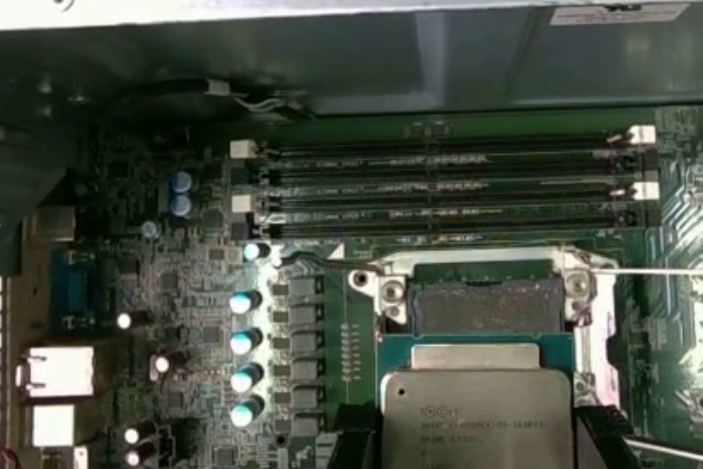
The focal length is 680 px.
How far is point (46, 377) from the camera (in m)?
0.231
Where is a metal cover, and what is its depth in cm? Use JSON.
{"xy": [476, 442], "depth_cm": 14.9}
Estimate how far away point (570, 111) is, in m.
0.264
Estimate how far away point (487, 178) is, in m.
0.262
